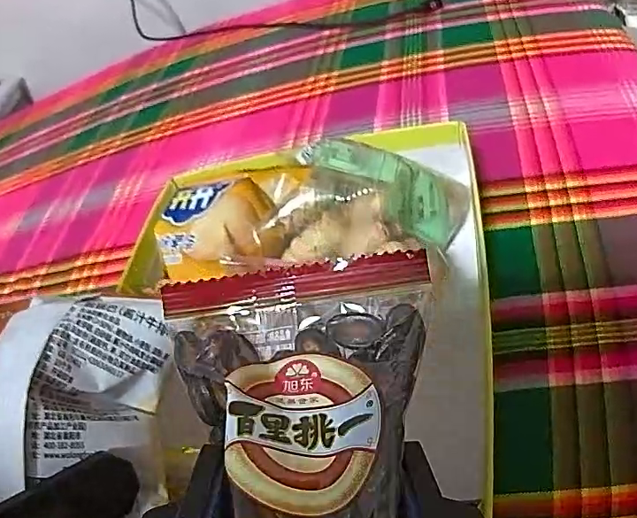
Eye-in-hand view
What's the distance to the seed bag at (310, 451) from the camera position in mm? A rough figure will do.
102

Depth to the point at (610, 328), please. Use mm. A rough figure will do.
176

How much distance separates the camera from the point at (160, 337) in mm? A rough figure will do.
142

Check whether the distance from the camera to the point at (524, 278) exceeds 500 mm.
nope

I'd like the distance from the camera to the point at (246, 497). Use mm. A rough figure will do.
99

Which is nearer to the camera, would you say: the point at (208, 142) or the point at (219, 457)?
point at (219, 457)

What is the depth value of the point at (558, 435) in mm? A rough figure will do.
158

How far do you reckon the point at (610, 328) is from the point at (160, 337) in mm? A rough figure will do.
152

